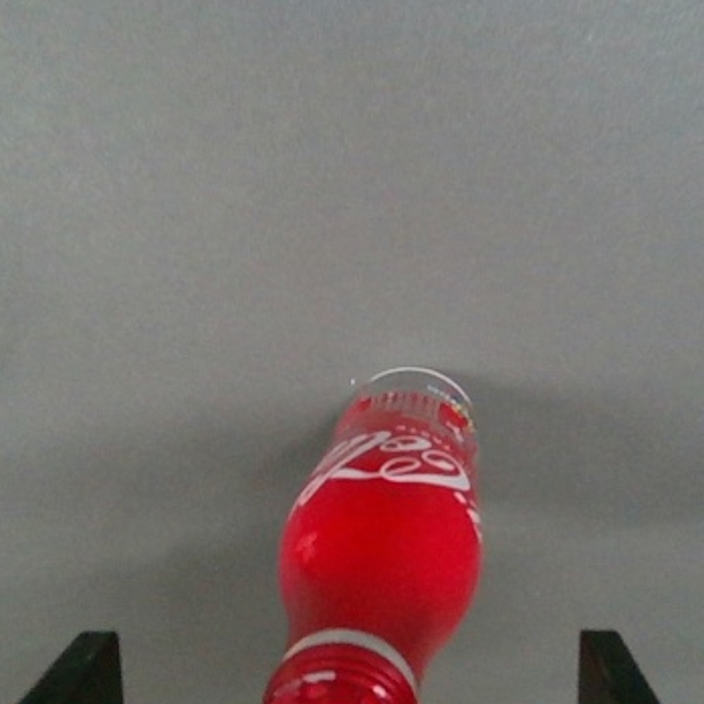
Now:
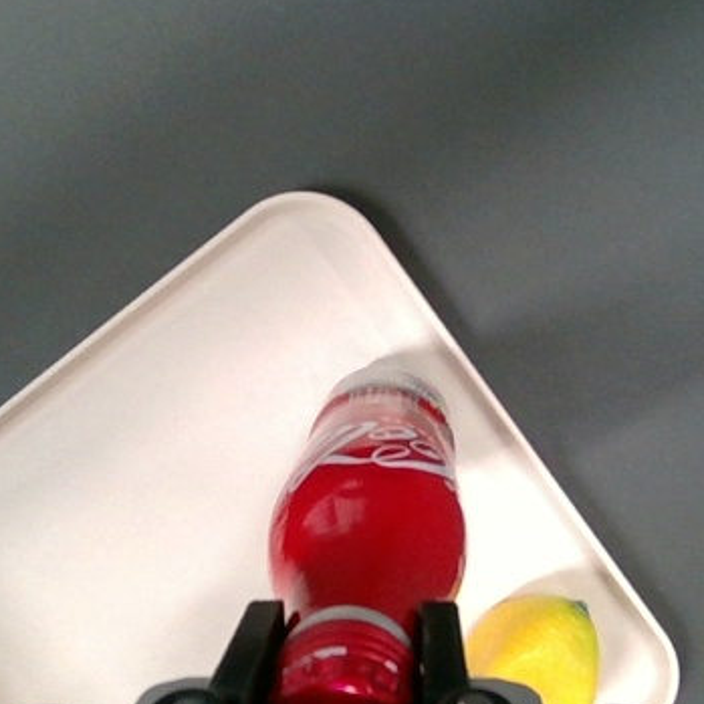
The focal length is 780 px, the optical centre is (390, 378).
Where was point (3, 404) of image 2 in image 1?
out of view
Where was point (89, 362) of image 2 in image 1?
out of view
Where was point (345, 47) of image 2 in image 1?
out of view
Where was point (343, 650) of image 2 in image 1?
moved
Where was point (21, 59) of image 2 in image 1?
out of view
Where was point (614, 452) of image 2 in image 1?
out of view
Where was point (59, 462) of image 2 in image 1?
out of view
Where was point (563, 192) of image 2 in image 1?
out of view
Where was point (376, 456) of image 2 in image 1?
moved
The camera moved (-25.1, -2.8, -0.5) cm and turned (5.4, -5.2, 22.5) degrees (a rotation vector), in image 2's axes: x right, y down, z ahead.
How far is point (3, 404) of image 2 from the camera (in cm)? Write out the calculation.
In image 1: out of view, so can't triangulate
Depth by eye ≈ 32.2 cm
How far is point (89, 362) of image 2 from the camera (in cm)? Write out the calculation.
In image 1: out of view, so can't triangulate
Depth by eye ≈ 31.5 cm
